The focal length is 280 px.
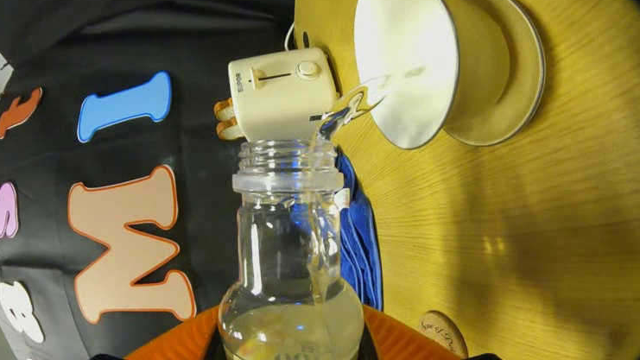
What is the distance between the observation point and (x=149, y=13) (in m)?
0.524

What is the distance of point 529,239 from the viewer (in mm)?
120

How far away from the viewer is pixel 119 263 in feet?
1.403

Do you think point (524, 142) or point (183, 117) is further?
point (183, 117)

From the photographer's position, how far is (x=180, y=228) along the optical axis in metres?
0.485

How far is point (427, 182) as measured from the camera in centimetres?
23.2

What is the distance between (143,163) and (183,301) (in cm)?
33.7

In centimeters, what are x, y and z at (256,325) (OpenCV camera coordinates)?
(-2.3, 6.2, 8.8)

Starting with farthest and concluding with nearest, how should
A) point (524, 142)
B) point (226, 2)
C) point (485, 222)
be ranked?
point (226, 2)
point (485, 222)
point (524, 142)

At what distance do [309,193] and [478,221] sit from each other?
13.7 centimetres

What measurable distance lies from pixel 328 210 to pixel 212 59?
0.630 m

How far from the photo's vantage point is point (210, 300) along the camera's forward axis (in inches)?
18.36

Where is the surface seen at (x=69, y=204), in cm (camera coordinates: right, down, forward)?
(-55.8, 5.3, 43.0)

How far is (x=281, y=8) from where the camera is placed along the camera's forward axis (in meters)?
0.617

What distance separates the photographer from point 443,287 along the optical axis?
21.0 centimetres

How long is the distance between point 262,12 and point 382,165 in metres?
0.613

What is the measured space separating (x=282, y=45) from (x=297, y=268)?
0.654 metres

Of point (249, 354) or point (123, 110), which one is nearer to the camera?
point (249, 354)

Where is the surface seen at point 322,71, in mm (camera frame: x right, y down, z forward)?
(6, -181, 377)

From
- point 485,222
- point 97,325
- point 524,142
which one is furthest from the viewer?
point 97,325

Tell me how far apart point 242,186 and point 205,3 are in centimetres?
77.5

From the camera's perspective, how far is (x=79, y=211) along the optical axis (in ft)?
1.415

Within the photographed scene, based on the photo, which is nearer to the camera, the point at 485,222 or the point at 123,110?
the point at 485,222
